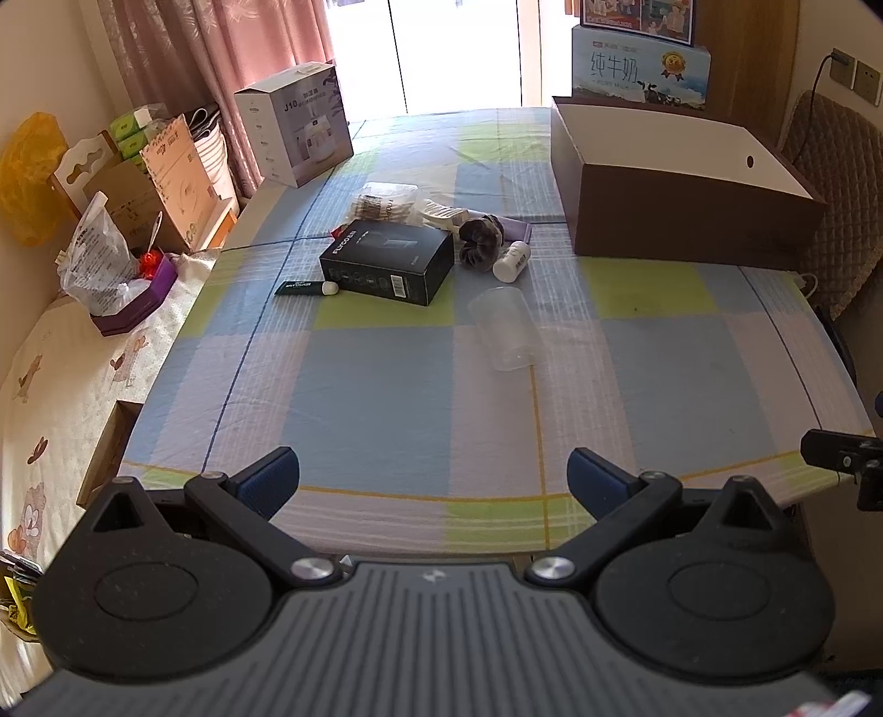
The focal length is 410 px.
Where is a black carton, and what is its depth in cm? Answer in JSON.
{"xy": [389, 262], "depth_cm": 41.0}
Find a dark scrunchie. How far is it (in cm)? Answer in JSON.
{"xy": [480, 243], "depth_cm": 43.2}
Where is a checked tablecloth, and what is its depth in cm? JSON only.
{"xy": [387, 397], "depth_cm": 35.7}
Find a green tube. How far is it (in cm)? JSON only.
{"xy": [307, 287], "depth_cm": 45.5}
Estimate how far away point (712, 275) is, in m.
0.409
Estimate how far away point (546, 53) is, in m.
1.445
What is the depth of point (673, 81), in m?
0.550
